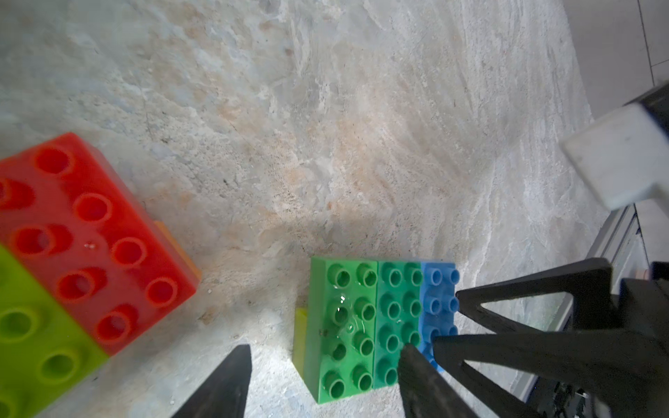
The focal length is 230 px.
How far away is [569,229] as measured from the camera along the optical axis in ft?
1.007

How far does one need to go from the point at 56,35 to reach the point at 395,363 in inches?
8.36

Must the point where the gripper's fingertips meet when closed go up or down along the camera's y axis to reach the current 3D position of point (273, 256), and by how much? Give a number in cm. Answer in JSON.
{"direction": "up", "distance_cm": 3.0}

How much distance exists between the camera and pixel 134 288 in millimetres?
77

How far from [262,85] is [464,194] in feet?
0.611

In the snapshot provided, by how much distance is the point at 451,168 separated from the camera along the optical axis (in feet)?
0.664

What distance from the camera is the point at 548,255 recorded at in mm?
279

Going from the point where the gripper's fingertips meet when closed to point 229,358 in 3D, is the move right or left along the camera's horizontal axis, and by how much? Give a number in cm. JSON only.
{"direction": "left", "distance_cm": 3.4}

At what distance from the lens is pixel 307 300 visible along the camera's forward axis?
0.461 ft

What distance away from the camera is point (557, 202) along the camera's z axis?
292mm

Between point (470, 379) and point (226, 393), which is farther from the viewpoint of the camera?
point (470, 379)

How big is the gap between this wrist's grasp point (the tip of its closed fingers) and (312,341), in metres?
0.026

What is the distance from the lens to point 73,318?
7.0cm

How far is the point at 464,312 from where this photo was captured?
0.180 metres

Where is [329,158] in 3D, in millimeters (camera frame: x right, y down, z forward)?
(3, -36, 150)

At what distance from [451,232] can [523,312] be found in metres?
0.147

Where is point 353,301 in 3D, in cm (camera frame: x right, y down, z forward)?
(1.4, 4.0, 12.2)

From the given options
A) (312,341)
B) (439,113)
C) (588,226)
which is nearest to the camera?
(312,341)

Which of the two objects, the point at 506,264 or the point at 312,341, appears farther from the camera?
the point at 506,264

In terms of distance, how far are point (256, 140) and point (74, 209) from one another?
8.1 cm

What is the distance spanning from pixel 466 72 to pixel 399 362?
23.8 centimetres

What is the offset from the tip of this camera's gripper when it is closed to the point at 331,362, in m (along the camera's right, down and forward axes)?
(0.003, 0.015, 0.018)

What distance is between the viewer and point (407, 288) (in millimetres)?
140

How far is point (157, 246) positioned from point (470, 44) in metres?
0.286

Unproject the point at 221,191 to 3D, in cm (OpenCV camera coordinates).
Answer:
(-5.4, -1.3, 12.2)

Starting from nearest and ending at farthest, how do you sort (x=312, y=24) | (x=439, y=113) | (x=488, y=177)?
(x=312, y=24), (x=439, y=113), (x=488, y=177)

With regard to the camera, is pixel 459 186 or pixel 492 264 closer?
pixel 459 186
